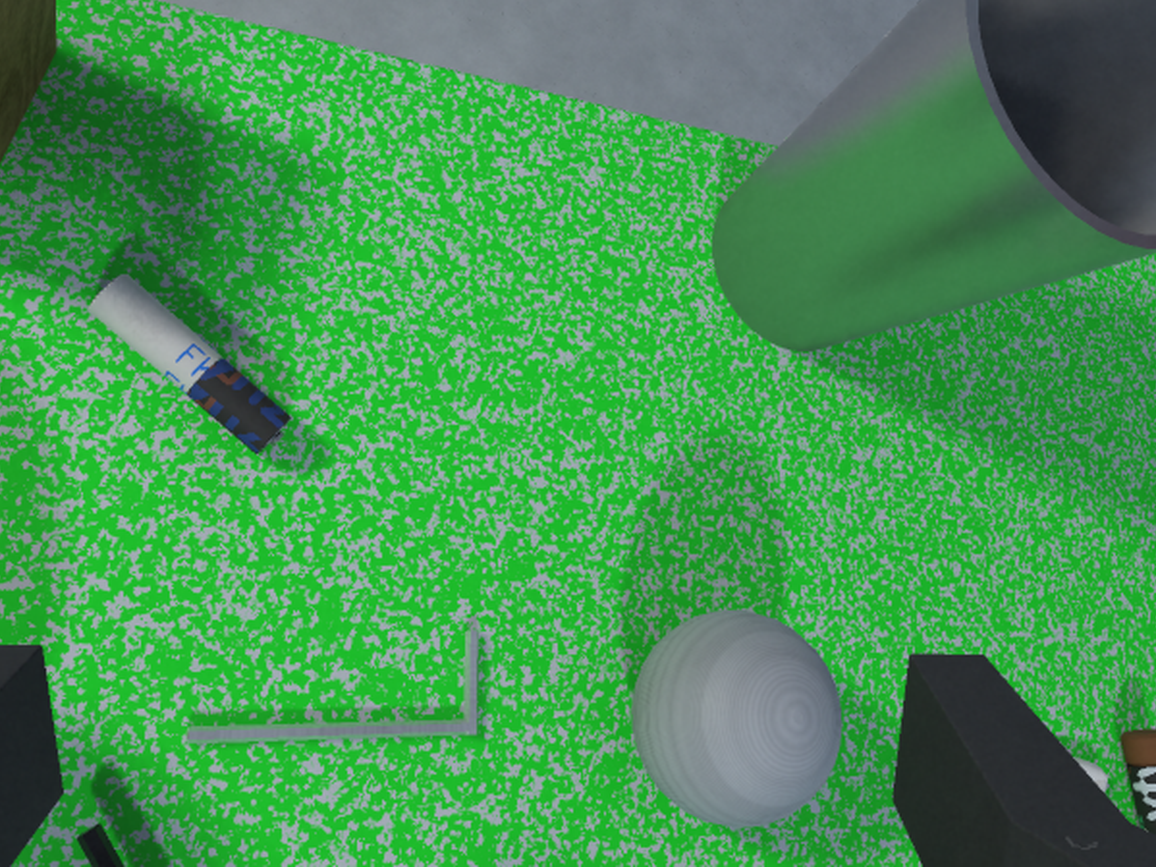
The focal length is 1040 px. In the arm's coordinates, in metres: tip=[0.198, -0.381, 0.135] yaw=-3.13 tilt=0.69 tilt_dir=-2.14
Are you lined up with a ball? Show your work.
Ball: pixel (736, 719)
Going straight down, the gripper lands at: (313, 712)
Offset right in the image ≈ 0.074 m
Offset up in the image ≈ -0.001 m
Image right, in the arm's axes = (cos(yaw), sin(yaw)) = (cos(-3.13), sin(-3.13)) = (-1.000, -0.012)
Image up, in the arm's axes = (-sin(yaw), cos(yaw)) = (0.012, -1.000)
Move = offset right · image right + offset up · image up = 0.074 · (-1.000, -0.012) + (-0.001) · (0.012, -1.000) = (-0.074, 0.000) m
Goal = tip + move = (0.198, -0.381) + (-0.074, 0.000) = (0.124, -0.381) m
Length of the move = √((-0.074)² + 0.000²) = 0.074 m
Lined up (within 0.02 m)? 0.074 ≥ 0.02, so no
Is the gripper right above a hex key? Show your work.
Hex key: pixel (359, 728)
Going straight down, the gripper lands at: (313, 712)
Offset right in the image ≈ 0.009 m
Offset up in the image ≈ -0.003 m
Image right, in the arm's axes = (cos(yaw), sin(yaw)) = (cos(-3.13), sin(-3.13)) = (-1.000, -0.012)
Image up, in the arm's axes = (-sin(yaw), cos(yaw)) = (0.012, -1.000)
Move = offset right · image right + offset up · image up = 0.009 · (-1.000, -0.012) + (-0.003) · (0.012, -1.000) = (-0.009, 0.003) m
Goal = tip + move = (0.198, -0.381) + (-0.009, 0.003) = (0.189, -0.378) m
Length of the move = √((-0.009)² + 0.003²) = 0.009 m
Lined up (within 0.02 m)? 0.009 < 0.02, so yes
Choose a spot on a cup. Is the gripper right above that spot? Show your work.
Cup: pixel (948, 163)
Going straight down, the gripper lands at: (313, 712)
Offset right in the image ≈ 0.095 m
Offset up in the image ≈ 0.103 m
Image right, in the arm's axes = (cos(yaw), sin(yaw)) = (cos(-3.13), sin(-3.13)) = (-1.000, -0.012)
Image up, in the arm's axes = (-sin(yaw), cos(yaw)) = (0.012, -1.000)
Move = offset right · image right + offset up · image up = 0.095 · (-1.000, -0.012) + 0.103 · (0.012, -1.000) = (-0.094, -0.104) m
Goal = tip + move = (0.198, -0.381) + (-0.094, -0.104) = (0.104, -0.485) m
Length of the move = √((-0.094)² + (-0.104)²) = 0.140 m
Lined up (within 0.02 m)? 0.140 ≥ 0.02, so no
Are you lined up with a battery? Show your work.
Battery: pixel (190, 363)
Going straight down, the gripper lands at: (313, 712)
Offset right in the image ≈ -0.032 m
Offset up in the image ≈ 0.067 m
Image right, in the arm's axes = (cos(yaw), sin(yaw)) = (cos(-3.13), sin(-3.13)) = (-1.000, -0.012)
Image up, in the arm's axes = (-sin(yaw), cos(yaw)) = (0.012, -1.000)
Move = offset right · image right + offset up · image up = -0.032 · (-1.000, -0.012) + 0.067 · (0.012, -1.000) = (0.033, -0.067) m
Goal = tip + move = (0.198, -0.381) + (0.033, -0.067) = (0.231, -0.448) m
Length of the move = √(0.033² + (-0.067)²) = 0.075 m
Lined up (within 0.02 m)? 0.075 ≥ 0.02, so no
